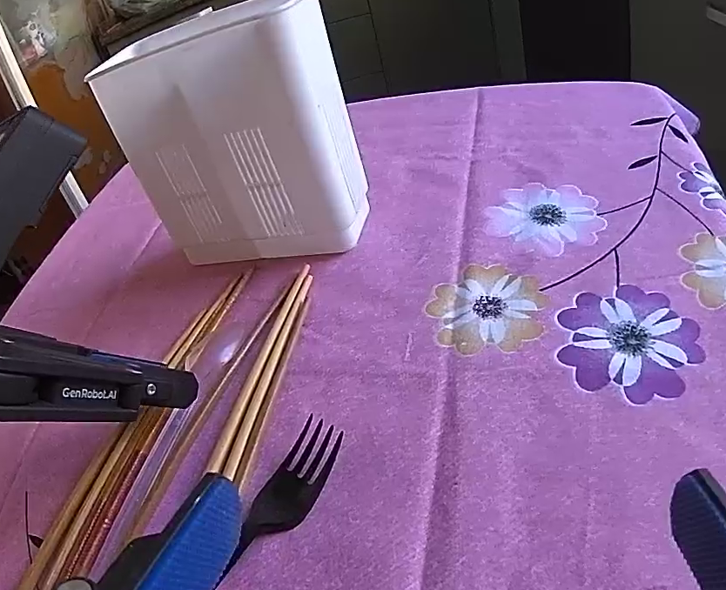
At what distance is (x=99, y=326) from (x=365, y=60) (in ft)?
5.210

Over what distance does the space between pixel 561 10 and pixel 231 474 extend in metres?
1.281

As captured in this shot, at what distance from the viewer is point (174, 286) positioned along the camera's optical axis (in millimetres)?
366

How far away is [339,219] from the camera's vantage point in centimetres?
31.9

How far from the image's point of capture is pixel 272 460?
0.787ft

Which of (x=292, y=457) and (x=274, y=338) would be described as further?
(x=274, y=338)

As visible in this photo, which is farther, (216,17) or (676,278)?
(216,17)

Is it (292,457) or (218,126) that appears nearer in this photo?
(292,457)

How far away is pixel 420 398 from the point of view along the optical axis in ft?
0.791

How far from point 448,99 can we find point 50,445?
1.409ft

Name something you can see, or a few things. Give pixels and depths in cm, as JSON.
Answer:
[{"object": "fork", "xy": [287, 492], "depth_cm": 22.3}, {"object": "flowered pink tablecloth", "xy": [585, 457], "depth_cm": 19.6}]

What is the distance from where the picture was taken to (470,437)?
0.218 metres

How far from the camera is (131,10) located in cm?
154.2

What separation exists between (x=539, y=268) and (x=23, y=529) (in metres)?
0.335

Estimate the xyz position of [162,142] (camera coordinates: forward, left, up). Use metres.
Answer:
(0.299, 0.123, 0.092)

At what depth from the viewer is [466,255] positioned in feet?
0.998

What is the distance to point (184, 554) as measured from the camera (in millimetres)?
90

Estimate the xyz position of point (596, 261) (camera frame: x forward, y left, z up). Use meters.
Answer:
(0.273, -0.127, 0.020)
